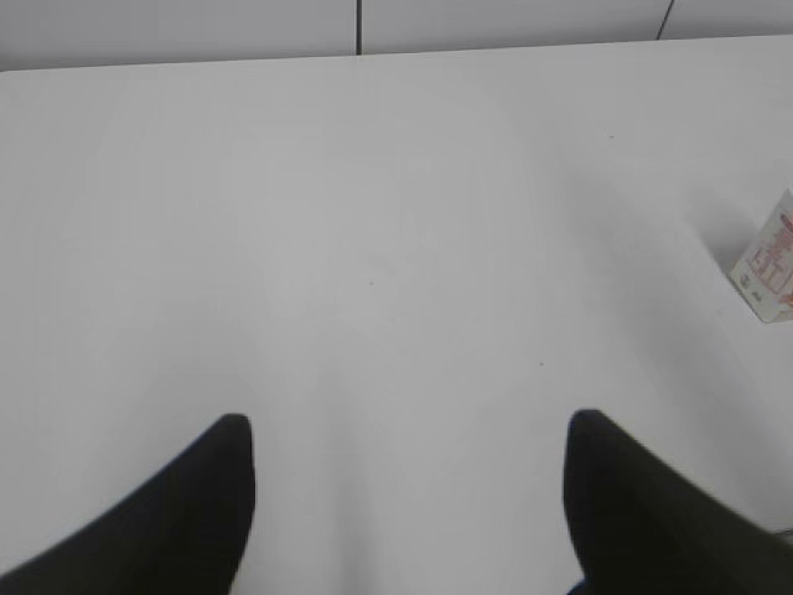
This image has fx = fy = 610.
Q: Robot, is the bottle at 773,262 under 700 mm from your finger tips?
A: yes
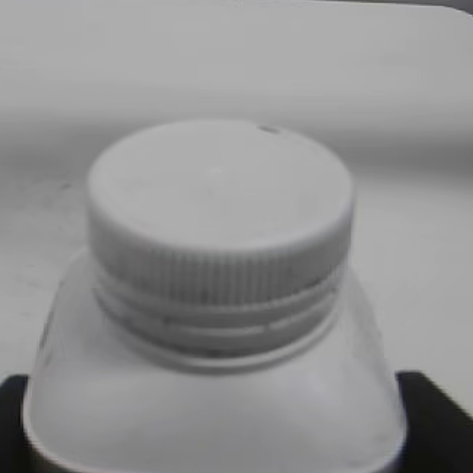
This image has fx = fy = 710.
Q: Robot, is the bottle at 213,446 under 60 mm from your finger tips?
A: yes
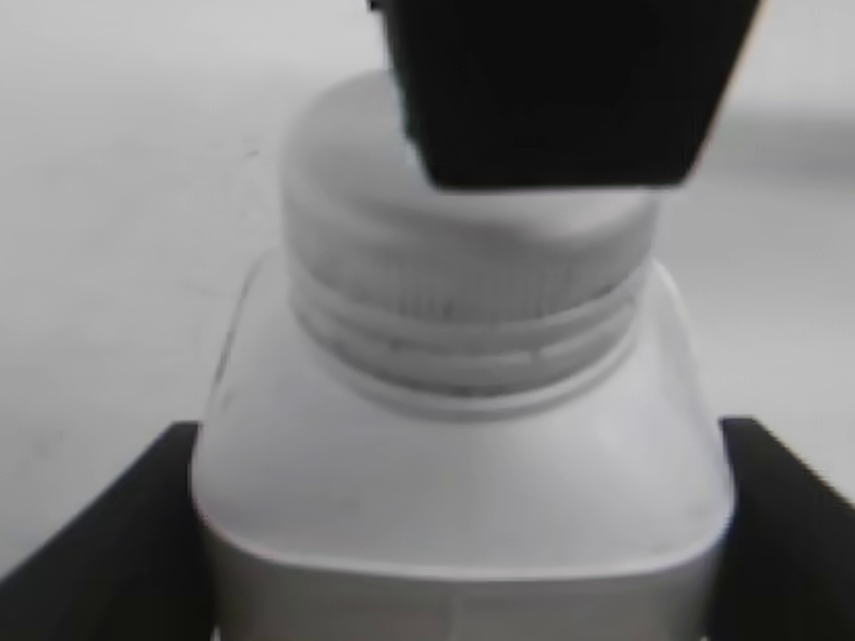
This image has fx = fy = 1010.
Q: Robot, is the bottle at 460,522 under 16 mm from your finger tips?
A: no
